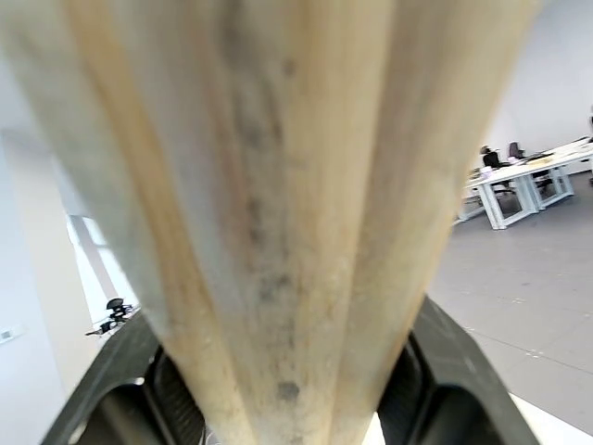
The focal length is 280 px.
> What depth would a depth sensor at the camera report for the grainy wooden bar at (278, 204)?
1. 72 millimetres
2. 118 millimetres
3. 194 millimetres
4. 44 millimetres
4.
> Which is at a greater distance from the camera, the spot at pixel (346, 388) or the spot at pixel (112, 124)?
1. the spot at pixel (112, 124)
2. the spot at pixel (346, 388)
2.
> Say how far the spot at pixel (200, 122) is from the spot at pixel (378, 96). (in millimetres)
24 millimetres
